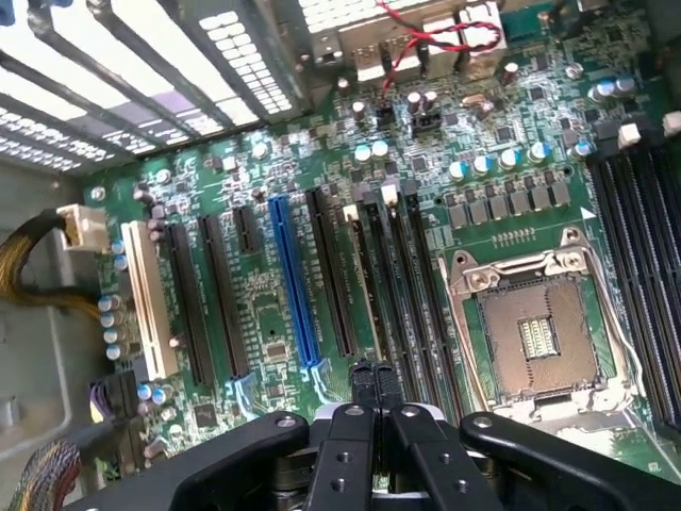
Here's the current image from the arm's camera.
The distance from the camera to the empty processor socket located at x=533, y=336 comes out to 212 millimeters.
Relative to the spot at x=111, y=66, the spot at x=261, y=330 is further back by 77 millimeters.
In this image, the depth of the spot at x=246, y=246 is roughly 224 millimeters.
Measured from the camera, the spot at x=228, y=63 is 165 millimeters away.
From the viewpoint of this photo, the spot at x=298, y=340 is 218 millimeters away.
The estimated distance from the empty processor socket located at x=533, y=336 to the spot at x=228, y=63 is 191 millimeters.
